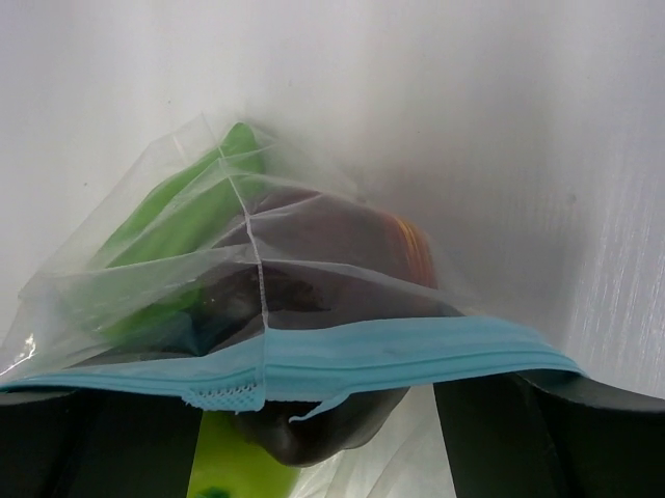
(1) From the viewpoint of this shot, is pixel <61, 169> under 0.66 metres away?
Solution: yes
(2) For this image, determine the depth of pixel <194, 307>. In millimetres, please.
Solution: 128 millimetres
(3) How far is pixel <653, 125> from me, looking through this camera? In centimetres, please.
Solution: 11.7 centimetres
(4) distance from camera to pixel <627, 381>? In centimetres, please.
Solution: 12.7 centimetres
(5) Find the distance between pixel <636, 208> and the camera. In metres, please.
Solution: 0.121 metres
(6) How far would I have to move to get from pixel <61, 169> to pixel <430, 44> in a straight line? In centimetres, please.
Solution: 28.3 centimetres
